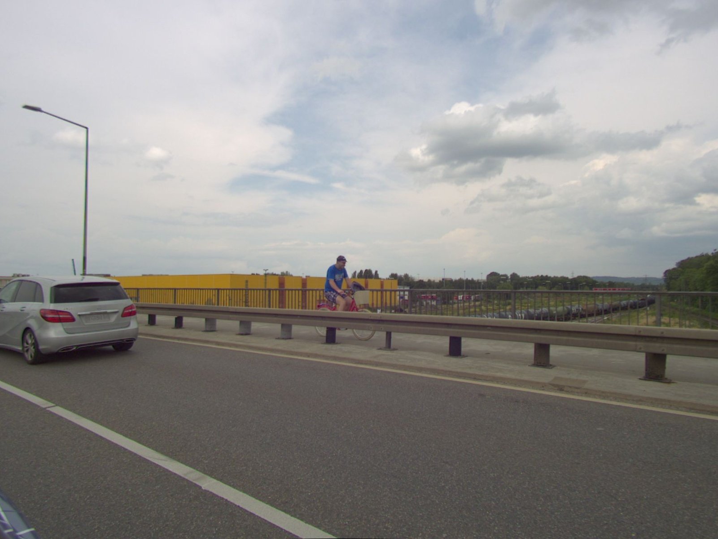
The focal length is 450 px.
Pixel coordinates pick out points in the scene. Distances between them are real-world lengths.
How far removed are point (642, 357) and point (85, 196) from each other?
22.6 metres

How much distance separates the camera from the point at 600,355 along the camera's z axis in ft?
23.0

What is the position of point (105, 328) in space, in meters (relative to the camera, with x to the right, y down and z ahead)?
(-4.15, 0.93, 7.20)

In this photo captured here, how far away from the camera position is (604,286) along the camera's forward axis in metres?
8.30

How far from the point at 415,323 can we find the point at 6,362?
24.0 feet

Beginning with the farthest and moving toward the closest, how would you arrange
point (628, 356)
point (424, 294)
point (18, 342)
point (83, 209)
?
1. point (83, 209)
2. point (424, 294)
3. point (18, 342)
4. point (628, 356)

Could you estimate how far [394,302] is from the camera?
11.0 metres

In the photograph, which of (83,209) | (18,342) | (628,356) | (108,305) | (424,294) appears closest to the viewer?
(628,356)

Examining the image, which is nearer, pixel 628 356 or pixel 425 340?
pixel 628 356

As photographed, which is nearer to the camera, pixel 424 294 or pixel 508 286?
pixel 508 286

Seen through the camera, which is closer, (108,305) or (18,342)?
(108,305)

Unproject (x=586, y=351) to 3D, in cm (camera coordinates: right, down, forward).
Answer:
(366, 128, 735)

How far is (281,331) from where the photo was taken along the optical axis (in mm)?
9548

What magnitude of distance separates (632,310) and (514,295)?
2.05 m

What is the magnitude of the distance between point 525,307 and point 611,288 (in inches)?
63.9

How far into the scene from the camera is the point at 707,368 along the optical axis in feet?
19.7

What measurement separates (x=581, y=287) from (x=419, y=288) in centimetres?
347

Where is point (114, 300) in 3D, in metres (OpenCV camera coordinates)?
(-4.08, 0.50, 7.35)

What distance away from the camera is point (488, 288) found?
967 cm

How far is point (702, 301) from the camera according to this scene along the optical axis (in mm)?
7445

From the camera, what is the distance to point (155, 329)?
25.9ft

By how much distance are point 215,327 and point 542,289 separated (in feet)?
25.0

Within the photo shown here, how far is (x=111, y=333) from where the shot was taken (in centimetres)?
725
